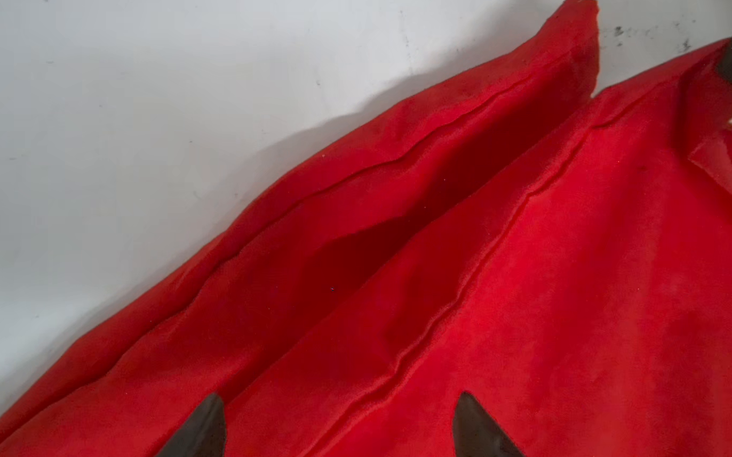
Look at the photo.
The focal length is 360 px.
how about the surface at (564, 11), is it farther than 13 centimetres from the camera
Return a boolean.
True
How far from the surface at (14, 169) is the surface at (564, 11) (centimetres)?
28.4 centimetres.
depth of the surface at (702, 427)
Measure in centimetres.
18.9 centimetres.
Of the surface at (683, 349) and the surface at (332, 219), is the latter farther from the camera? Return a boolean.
False
